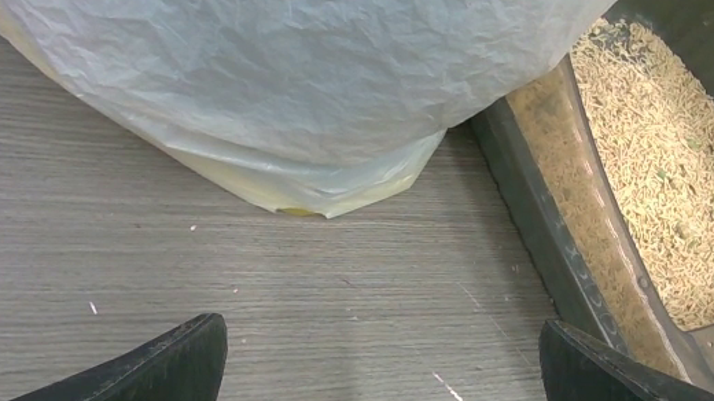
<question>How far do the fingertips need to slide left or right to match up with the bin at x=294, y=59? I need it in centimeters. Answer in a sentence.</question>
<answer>The off-center distance of the bin at x=294, y=59 from the gripper centerline is 3.0 centimeters to the left.</answer>
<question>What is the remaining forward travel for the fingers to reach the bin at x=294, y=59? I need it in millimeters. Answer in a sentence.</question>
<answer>For the fingertips to be even with the bin at x=294, y=59, the arm must advance 88 millimeters.</answer>
